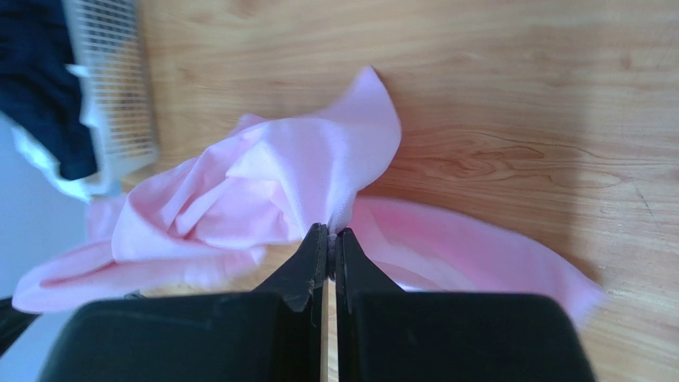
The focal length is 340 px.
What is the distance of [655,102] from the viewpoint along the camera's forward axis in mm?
225

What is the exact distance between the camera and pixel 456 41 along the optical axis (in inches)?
11.30

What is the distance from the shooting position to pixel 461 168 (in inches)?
12.09

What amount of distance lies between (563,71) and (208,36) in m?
0.42

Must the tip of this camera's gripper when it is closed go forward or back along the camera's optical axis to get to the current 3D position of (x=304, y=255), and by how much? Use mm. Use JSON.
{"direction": "back", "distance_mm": 47}

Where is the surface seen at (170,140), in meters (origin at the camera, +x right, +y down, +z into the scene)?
(-0.279, -0.084, 0.575)

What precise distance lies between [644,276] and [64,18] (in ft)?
2.34

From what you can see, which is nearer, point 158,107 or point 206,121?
point 206,121

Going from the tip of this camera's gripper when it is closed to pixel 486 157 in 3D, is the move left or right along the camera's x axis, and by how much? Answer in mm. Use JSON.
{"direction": "right", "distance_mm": 131}

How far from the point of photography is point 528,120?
0.27 meters

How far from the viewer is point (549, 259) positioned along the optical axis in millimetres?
276

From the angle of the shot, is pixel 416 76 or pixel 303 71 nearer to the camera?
pixel 416 76

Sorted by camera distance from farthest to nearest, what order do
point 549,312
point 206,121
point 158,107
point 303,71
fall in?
1. point 158,107
2. point 206,121
3. point 303,71
4. point 549,312

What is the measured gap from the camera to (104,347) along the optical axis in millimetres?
31

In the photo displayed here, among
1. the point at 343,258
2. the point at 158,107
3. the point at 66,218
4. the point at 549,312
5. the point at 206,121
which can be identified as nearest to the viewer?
the point at 549,312

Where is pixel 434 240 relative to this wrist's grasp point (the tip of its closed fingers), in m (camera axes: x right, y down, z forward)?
(0.095, 0.031, 0.178)

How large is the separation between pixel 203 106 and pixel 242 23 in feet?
0.46

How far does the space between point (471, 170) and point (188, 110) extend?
42.5 cm

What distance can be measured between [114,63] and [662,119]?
630 mm

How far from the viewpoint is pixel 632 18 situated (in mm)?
223

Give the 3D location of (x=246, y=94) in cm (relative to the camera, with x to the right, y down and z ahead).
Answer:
(-11.6, -12.4, 44.5)

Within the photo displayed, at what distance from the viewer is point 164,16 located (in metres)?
0.51

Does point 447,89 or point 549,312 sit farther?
point 447,89

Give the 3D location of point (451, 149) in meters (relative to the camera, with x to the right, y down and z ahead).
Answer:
(0.105, -0.036, 0.308)

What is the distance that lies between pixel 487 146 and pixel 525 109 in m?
0.04

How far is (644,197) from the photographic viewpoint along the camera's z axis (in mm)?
238

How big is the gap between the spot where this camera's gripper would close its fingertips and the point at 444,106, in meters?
0.20
